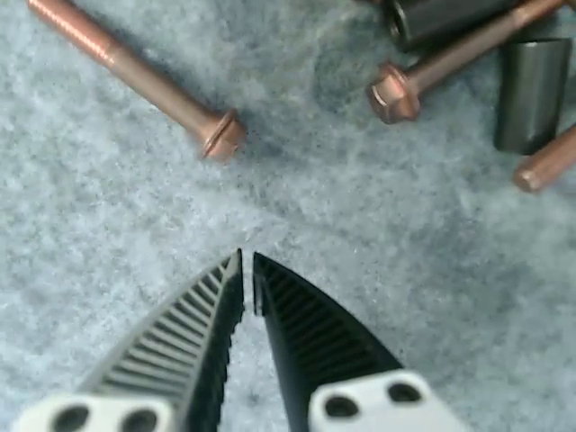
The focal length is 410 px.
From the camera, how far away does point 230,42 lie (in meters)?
0.127

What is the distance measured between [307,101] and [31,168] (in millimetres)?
100

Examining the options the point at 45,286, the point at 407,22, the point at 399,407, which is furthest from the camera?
the point at 45,286

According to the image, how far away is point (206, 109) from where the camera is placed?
0.433 feet

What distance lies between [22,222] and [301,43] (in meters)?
0.121

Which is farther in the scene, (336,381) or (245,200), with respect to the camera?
(245,200)

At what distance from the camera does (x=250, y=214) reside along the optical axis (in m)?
0.148

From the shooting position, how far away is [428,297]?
0.541 ft

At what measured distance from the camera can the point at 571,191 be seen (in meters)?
0.143

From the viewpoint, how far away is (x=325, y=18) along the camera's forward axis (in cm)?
12.4

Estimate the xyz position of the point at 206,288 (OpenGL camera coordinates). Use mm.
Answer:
(-22, -19, -109)

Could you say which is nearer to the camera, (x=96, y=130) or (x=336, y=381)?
(x=336, y=381)

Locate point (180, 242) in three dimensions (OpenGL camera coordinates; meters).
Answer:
(-0.040, -0.009, -0.152)

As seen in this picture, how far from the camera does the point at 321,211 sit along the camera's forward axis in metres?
0.150

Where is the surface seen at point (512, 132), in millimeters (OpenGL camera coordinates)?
(73, 28, -131)

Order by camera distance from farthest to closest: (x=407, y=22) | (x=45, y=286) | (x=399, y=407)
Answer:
(x=45, y=286) → (x=407, y=22) → (x=399, y=407)

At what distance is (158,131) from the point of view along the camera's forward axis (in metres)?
0.138

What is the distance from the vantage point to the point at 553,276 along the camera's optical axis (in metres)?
0.158

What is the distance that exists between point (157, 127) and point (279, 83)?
43 millimetres

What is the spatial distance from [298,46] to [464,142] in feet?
0.212

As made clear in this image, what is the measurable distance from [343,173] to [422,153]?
2.8cm
